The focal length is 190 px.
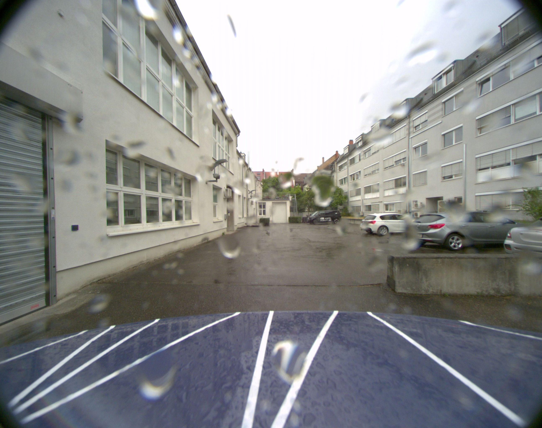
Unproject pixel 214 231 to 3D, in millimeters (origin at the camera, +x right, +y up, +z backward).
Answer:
(-3306, -896, -10916)

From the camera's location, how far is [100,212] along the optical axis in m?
4.10

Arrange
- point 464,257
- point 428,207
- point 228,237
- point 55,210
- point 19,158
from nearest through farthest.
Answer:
point 19,158
point 55,210
point 464,257
point 228,237
point 428,207

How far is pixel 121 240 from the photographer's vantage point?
4.57 metres

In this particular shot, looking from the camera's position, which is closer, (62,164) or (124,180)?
(62,164)

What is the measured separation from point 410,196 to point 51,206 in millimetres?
27541

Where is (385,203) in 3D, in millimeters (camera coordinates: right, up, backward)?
(16018, 1757, -26780)

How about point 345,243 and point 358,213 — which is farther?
point 358,213

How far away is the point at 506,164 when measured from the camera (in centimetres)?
1350

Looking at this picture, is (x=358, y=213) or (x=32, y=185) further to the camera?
(x=358, y=213)

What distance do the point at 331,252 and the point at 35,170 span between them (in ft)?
26.7

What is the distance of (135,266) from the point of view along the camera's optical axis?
202 inches

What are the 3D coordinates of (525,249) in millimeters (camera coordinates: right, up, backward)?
(6847, -890, -5140)

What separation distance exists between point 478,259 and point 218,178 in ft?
35.9

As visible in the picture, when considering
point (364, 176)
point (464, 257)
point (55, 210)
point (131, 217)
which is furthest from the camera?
point (364, 176)

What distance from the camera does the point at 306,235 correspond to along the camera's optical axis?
13.6 meters

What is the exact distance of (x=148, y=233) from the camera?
584cm

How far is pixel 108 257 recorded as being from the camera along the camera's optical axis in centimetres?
430

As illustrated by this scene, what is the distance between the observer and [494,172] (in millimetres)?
14343

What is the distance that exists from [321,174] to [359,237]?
1535 inches

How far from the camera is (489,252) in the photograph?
743 cm

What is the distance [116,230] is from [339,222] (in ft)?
82.1

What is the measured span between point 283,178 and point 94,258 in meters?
62.9
